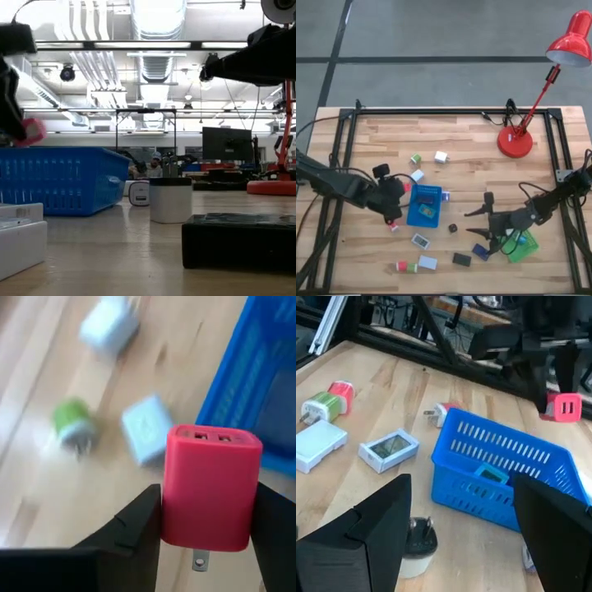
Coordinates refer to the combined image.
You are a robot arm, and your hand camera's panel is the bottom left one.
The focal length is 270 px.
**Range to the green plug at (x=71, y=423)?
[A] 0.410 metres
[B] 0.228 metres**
[B]

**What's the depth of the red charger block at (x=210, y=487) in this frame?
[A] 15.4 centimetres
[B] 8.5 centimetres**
[B]

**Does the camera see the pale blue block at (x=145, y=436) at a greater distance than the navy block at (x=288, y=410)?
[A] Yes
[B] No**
[A]

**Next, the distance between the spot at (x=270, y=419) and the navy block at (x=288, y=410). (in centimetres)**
1.4 centimetres

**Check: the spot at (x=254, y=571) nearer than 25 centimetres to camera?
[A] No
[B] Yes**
[B]

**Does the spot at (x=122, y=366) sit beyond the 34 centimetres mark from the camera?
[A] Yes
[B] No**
[B]

